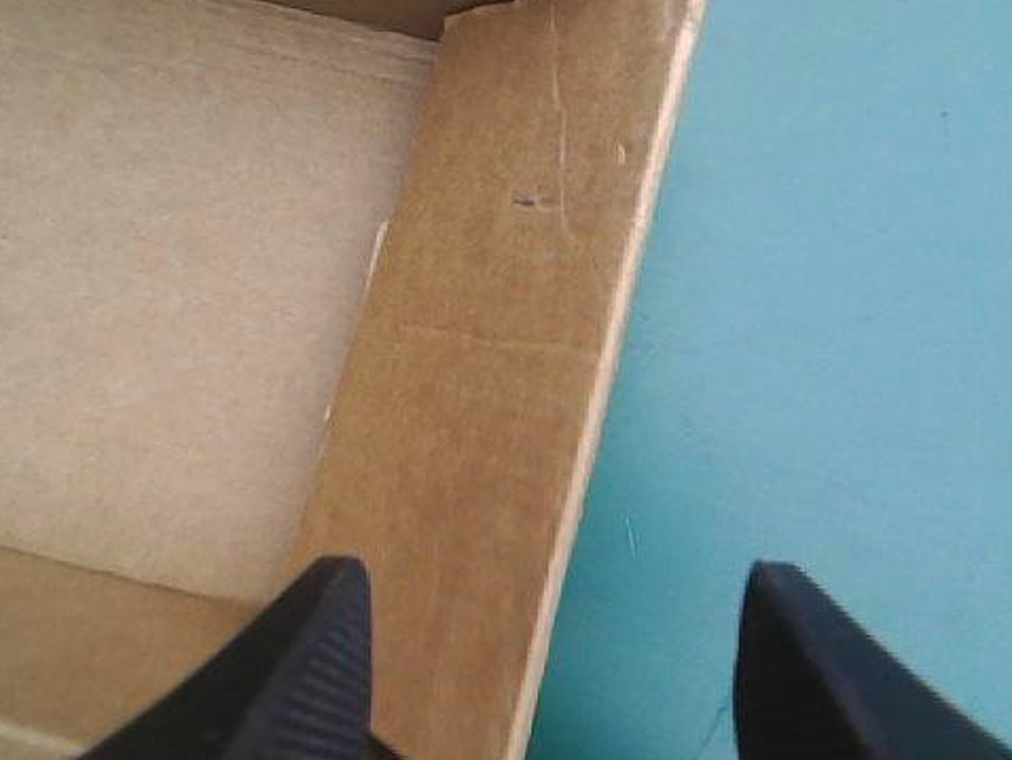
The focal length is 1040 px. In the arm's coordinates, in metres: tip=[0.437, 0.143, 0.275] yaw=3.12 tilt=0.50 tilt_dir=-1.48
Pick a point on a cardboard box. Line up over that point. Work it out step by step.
Cardboard box: at (259, 197)
Where the gripper would land: (570, 580)
Offset right in the image: about -0.100 m
Offset up in the image: about 0.105 m
Image right, in the arm's axes = (cos(yaw), sin(yaw)) = (cos(3.12), sin(3.12)) = (-1.000, 0.022)
Image up, in the arm's axes = (-sin(yaw), cos(yaw)) = (-0.022, -1.000)
Move = offset right * image right + offset up * image up = -0.100 * (-1.000, 0.022) + 0.105 * (-0.022, -1.000) = (0.098, -0.107) m
Target = tip + move = (0.437, 0.143) + (0.098, -0.107) = (0.535, 0.036) m
Length of the move = sqrt(0.098^2 + (-0.107)^2) = 0.145 m
Lined up to begin with (within 0.02 m)? 0.145 >= 0.02, so no
